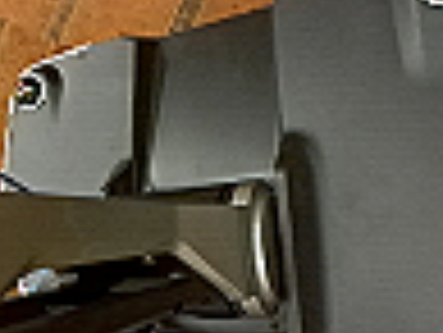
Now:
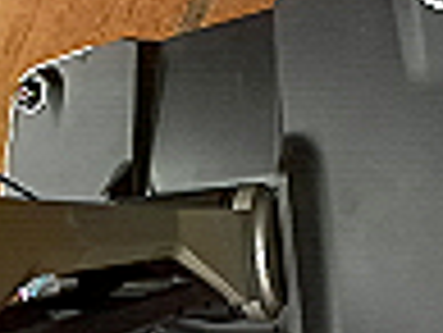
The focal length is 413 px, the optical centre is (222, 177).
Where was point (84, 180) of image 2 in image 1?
[83, 176]
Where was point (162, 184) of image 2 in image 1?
[161, 180]
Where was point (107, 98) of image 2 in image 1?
[104, 95]
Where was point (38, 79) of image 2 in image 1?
[38, 76]
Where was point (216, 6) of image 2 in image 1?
[213, 4]
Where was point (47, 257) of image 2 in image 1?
[44, 252]
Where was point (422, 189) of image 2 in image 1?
[420, 185]
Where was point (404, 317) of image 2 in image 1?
[403, 312]
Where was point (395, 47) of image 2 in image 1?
[392, 44]
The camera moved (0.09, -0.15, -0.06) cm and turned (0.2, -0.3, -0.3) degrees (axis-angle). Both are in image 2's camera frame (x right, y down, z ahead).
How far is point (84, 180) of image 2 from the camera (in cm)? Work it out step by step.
In image 1: (83, 176)
Lens distortion: small
Corrected for the turn = (83, 176) rotated by (-0.2, 0.3, 0.3) degrees = (85, 177)
Shift in y = 177 - 180 = -3 px, too small to triangulate
Depth by eye ≈ 53.2 cm
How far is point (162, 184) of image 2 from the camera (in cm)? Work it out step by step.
In image 1: (161, 180)
Lens distortion: small
Corrected for the turn = (161, 180) rotated by (-0.2, 0.3, 0.3) degrees = (163, 181)
Shift in y = 181 - 184 = -3 px, too small to triangulate
Depth by eye ≈ 52.1 cm
